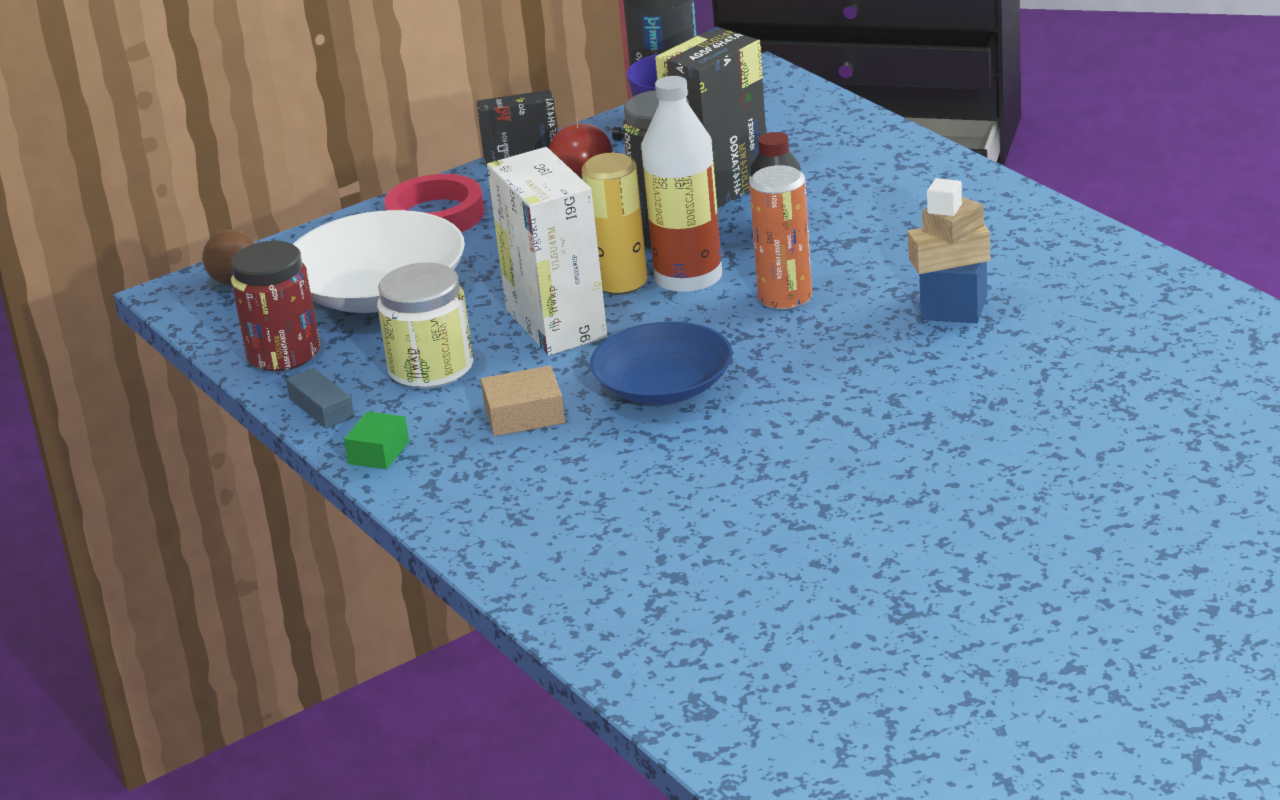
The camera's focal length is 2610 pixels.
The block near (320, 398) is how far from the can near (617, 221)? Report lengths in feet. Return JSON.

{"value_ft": 1.1}

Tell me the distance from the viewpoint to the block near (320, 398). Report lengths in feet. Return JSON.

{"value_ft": 7.9}

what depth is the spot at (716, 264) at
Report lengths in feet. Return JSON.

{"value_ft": 8.5}

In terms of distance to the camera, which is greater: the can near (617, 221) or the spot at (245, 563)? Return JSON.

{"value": "spot at (245, 563)"}

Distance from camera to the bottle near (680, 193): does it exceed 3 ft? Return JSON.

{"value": true}

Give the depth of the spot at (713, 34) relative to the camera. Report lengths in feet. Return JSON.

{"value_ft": 8.9}

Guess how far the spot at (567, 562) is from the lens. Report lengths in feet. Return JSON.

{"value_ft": 7.2}

